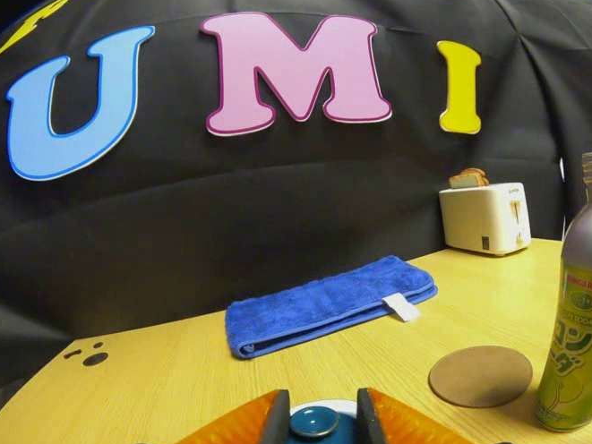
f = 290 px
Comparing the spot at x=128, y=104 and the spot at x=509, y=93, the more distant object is the spot at x=509, y=93.
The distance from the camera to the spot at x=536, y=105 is 25 inches.
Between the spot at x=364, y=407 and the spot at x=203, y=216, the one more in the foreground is the spot at x=364, y=407.
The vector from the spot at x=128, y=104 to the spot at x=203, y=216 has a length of 11 inches.
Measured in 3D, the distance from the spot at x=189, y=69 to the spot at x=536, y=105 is 40 inches.
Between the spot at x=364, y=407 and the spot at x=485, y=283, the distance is 16 inches.
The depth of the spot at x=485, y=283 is 15 inches.
